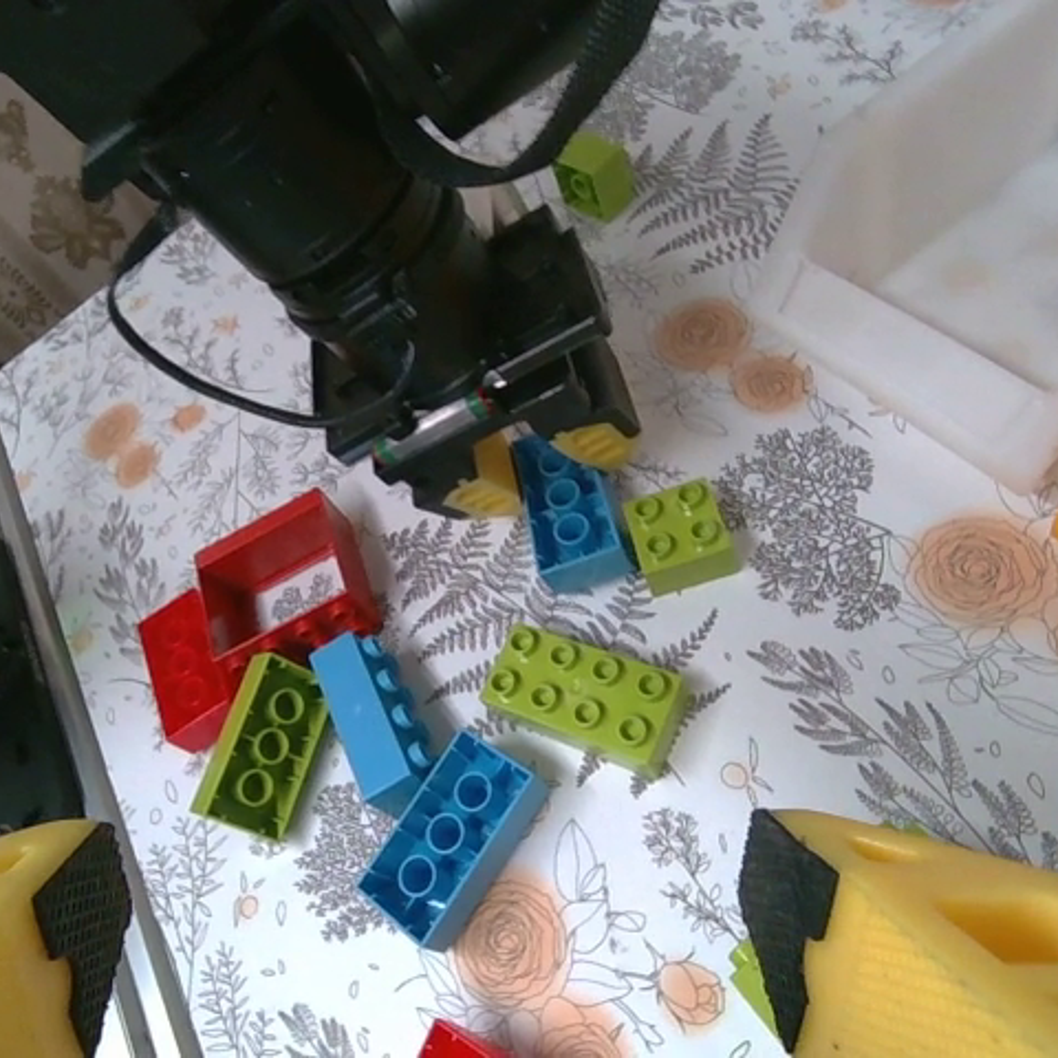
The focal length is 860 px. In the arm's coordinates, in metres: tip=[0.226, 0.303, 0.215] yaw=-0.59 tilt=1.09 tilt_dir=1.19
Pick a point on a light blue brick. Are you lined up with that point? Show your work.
Light blue brick: at (384, 739)
Where the gripper would land if lowered vertically: (692, 1020)
Offset right in the image ≈ -0.083 m
Offset up in the image ≈ 0.086 m
Image right, in the arm's axes = (cos(yaw), sin(yaw)) = (cos(-0.59), sin(-0.59)) = (0.831, -0.556)
Image up, in the arm's axes = (-sin(yaw), cos(yaw)) = (0.556, 0.831)
Move = offset right × image right + offset up × image up = -0.083 × (0.831, -0.556) + 0.086 × (0.556, 0.831) = (-0.021, 0.118) m
New position = tip + move = (0.226, 0.303) + (-0.021, 0.118) = (0.205, 0.421) m
Distance to move = √((-0.021)² + 0.118²) = 0.120 m
Lined up (within 0.02 m)? 0.120 ≥ 0.02, so no
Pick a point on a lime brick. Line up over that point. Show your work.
Lime brick: at (600, 699)
Where the gripper would land if lowered vertically: (692, 1020)
Offset right in the image ≈ -0.010 m
Offset up in the image ≈ 0.092 m
Image right, in the arm's axes = (cos(yaw), sin(yaw)) = (cos(-0.59), sin(-0.59)) = (0.831, -0.556)
Image up, in the arm's axes = (-sin(yaw), cos(yaw)) = (0.556, 0.831)
Move = offset right × image right + offset up × image up = -0.010 × (0.831, -0.556) + 0.092 × (0.556, 0.831) = (0.043, 0.082) m
New position = tip + move = (0.226, 0.303) + (0.043, 0.082) = (0.269, 0.385) m
Distance to move = √(0.043² + 0.082²) = 0.093 m
Lined up before the move (within 0.02 m)? 0.093 ≥ 0.02, so no
